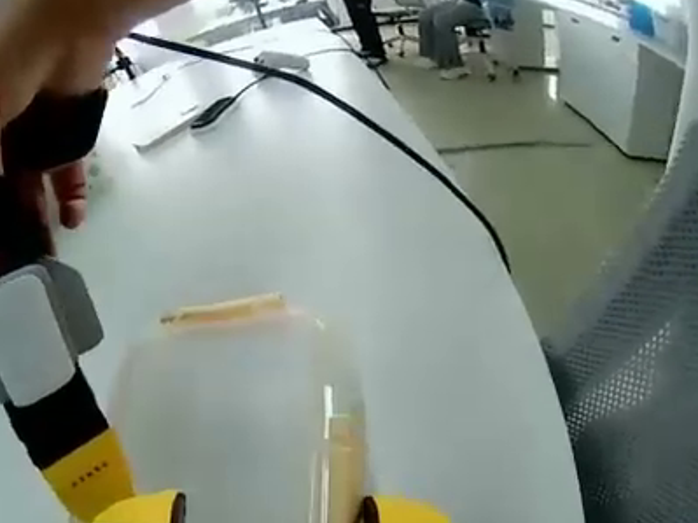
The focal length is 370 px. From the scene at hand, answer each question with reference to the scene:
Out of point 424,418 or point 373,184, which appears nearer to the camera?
point 424,418

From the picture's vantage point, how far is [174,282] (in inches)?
12.15

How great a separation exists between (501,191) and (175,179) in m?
1.571

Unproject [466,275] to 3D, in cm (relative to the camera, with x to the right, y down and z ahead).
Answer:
(8.7, 0.8, 26.5)

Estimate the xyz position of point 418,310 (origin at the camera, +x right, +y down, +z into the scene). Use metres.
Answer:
(0.048, 0.032, 0.247)

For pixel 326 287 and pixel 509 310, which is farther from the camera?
pixel 326 287

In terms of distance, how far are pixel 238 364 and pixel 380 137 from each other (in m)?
0.316

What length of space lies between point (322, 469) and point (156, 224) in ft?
1.107

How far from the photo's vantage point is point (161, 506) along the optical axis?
0.255 feet

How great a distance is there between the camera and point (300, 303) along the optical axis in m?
0.267

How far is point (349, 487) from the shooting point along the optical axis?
17.0 centimetres

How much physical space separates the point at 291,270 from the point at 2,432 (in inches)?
13.04

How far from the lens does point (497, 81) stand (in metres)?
2.698

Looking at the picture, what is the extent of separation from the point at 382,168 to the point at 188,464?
0.322 metres

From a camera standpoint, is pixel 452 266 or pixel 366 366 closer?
pixel 366 366

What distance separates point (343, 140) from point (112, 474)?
419 millimetres

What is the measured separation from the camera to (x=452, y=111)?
91.30 inches

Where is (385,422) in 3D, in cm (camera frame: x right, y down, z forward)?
(2.3, 8.9, 19.5)

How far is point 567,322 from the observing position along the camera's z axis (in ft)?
0.654

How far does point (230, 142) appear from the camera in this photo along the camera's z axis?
50.6 centimetres

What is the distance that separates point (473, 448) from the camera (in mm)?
177
